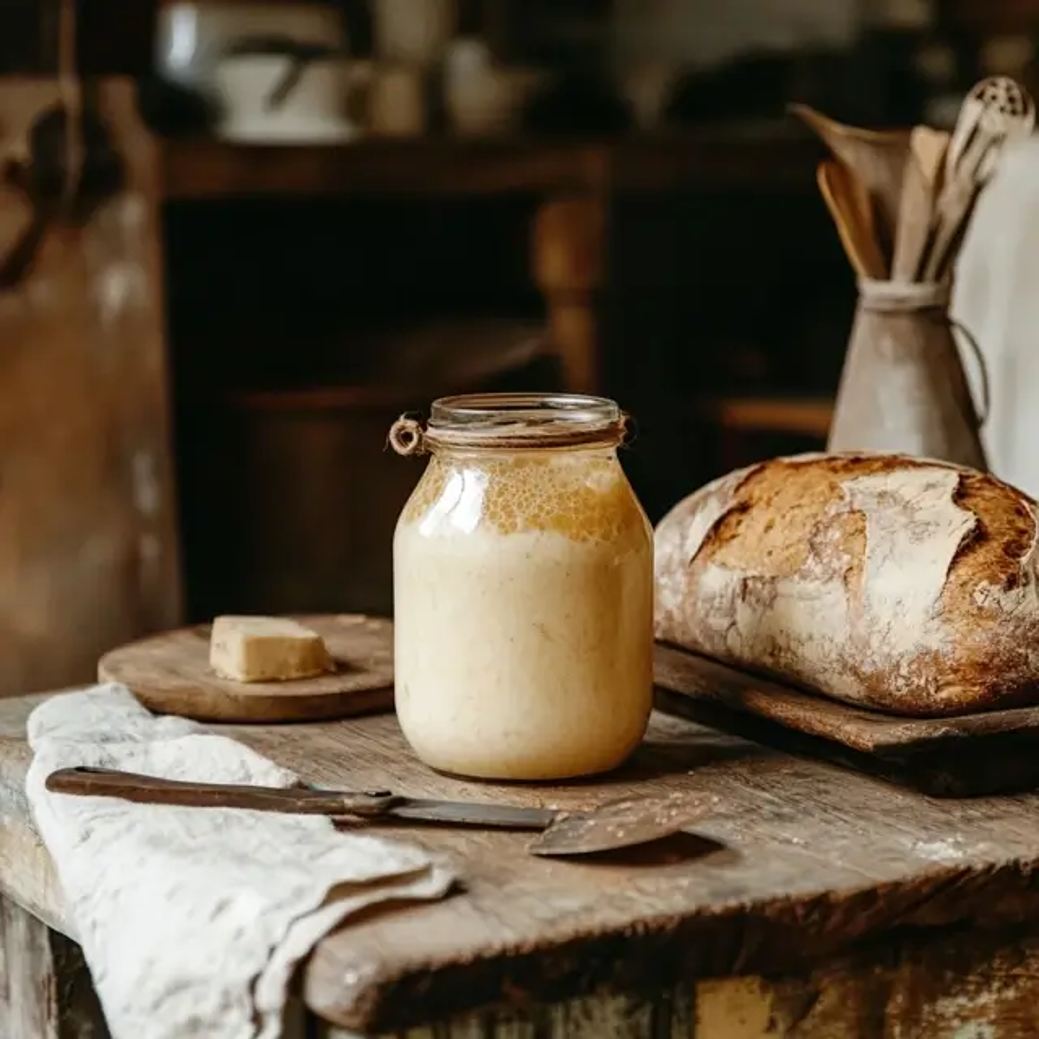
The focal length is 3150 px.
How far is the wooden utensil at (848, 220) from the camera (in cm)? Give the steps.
Opposite edges: (830, 159), (879, 280)
Real span ≈ 6.5 cm
Apparent span = sqrt((879 - 830)^2 + (280 - 159)^2) = 131 px
Depth = focal length * real span / apparent span = 3150 * 6.5 / 131 = 156.3 cm
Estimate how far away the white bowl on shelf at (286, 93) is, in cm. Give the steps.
Opposite edges: (218, 128), (358, 128)
Real span ≈ 11.6 cm
Apparent span = 358 - 218 = 140 px
Depth = focal length * real span / apparent span = 3150 * 11.6 / 140 = 261.0 cm
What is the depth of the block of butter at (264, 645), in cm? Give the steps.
Opposite edges: (208, 659), (333, 659)
Real span ≈ 5.8 cm
Apparent span = 333 - 208 = 125 px
Depth = focal length * real span / apparent span = 3150 * 5.8 / 125 = 146.2 cm
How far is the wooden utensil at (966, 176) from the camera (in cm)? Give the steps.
Opposite edges: (1026, 91), (920, 274)
Real span ≈ 10.4 cm
Apparent span = sqrt((1026 - 920)^2 + (274 - 91)^2) = 211 px
Depth = focal length * real span / apparent span = 3150 * 10.4 / 211 = 155.3 cm
